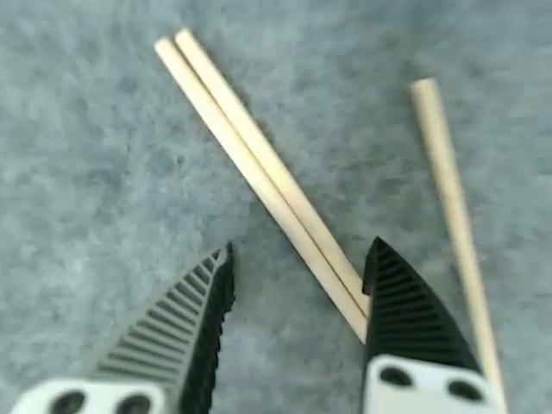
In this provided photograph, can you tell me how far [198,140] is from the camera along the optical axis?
4.68 inches

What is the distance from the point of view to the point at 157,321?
94 millimetres

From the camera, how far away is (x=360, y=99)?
126mm

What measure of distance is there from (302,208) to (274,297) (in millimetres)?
32

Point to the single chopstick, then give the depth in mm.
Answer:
(447, 181), 135 mm

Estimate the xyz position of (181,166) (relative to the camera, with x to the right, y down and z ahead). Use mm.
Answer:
(-28, -13, 119)

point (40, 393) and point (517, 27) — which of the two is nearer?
point (40, 393)

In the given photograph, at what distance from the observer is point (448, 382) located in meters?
0.073

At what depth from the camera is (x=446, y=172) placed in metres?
0.134

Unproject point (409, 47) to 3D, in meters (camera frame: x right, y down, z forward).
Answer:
(0.044, -0.052, 0.127)

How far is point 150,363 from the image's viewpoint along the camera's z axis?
0.267 ft

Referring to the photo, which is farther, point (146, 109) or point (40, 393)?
point (146, 109)

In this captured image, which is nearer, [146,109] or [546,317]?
[146,109]

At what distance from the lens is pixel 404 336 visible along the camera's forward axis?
0.287ft

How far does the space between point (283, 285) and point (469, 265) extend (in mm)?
69

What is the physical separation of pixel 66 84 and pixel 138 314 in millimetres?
67

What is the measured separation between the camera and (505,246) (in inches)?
5.72

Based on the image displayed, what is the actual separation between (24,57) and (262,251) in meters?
0.088
